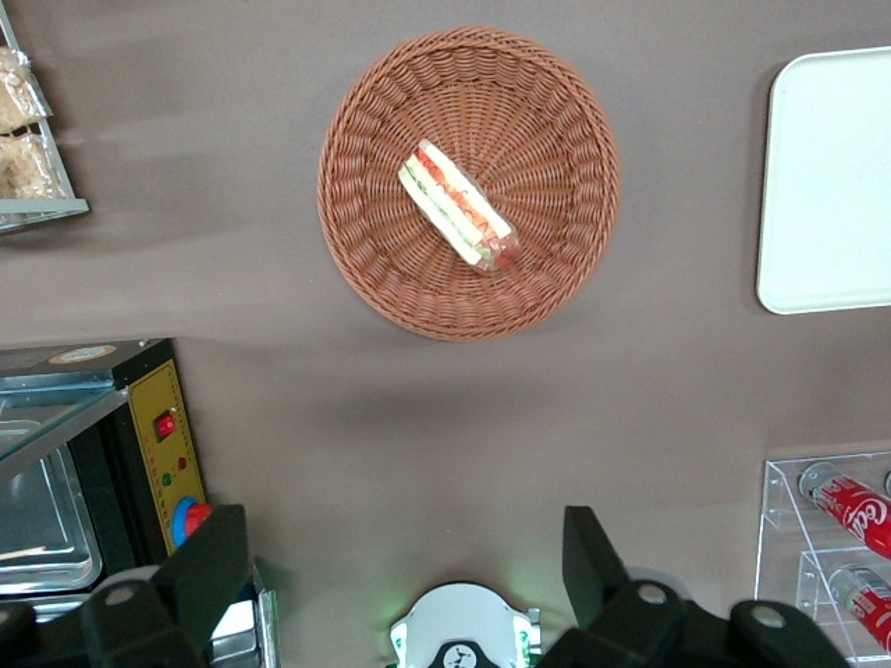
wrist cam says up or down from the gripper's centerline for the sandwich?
up

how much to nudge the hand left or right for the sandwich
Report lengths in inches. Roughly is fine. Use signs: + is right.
1

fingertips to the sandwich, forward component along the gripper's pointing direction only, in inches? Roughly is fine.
14

